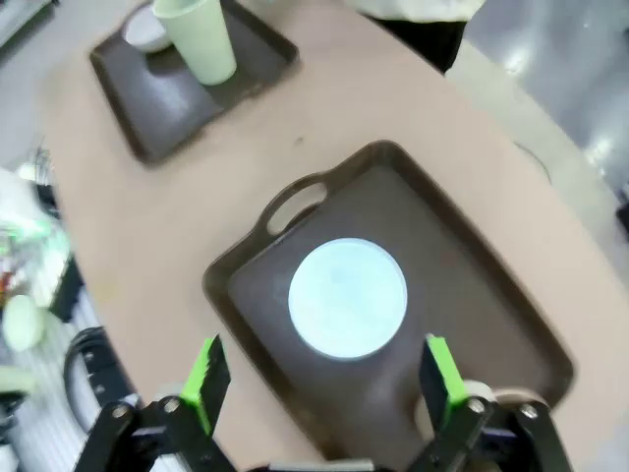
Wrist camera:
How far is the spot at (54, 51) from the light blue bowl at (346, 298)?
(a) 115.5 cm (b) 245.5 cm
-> b
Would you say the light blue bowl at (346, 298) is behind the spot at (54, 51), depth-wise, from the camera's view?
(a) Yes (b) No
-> b
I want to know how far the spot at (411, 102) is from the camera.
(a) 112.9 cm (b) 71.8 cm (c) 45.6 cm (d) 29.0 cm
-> c
